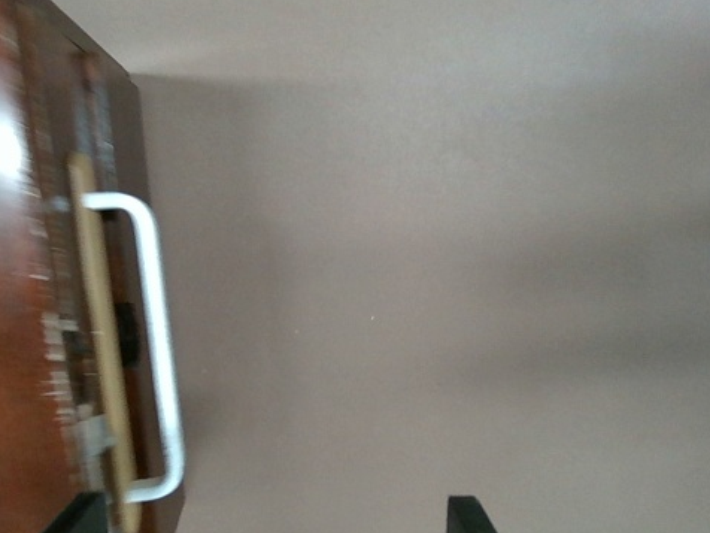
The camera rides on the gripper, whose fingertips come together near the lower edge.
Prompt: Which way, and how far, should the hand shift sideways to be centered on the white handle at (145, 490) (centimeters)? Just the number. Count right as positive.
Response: -7.9

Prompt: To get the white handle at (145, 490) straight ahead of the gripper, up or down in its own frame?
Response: down

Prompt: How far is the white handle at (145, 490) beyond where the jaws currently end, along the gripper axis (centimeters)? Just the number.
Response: 13.9

